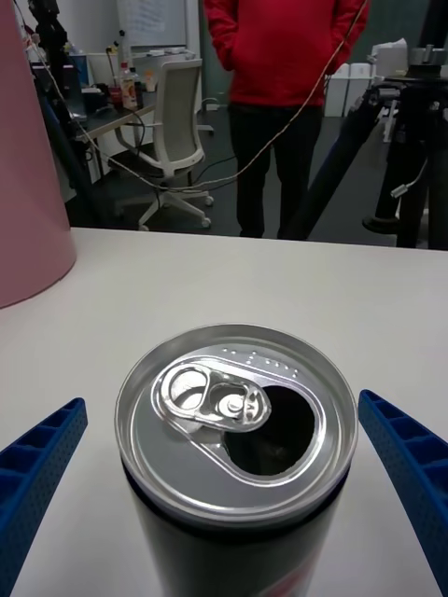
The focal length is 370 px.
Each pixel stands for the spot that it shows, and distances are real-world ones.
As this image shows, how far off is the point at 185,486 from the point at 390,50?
241.71 inches

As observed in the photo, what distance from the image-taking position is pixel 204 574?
75 millimetres

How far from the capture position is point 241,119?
1561mm

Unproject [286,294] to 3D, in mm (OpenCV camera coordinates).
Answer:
(52, -6, 295)

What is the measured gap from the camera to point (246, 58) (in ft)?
4.568

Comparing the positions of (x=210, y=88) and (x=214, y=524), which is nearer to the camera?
(x=214, y=524)

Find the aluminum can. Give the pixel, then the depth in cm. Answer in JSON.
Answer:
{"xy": [239, 437], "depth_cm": 7.6}

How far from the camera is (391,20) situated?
483.2cm

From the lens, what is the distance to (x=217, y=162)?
342.2cm

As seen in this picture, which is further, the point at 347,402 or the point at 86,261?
the point at 86,261

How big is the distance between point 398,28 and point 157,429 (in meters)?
6.473

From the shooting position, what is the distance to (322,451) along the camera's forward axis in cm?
7.3

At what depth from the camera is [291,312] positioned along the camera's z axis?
27.6 cm

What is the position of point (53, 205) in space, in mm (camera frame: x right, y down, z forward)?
(-138, -79, 299)

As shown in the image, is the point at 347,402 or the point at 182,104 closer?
the point at 347,402

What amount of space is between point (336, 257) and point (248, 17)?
4.720ft

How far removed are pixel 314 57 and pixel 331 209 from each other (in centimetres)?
138.5

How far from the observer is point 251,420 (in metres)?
0.078
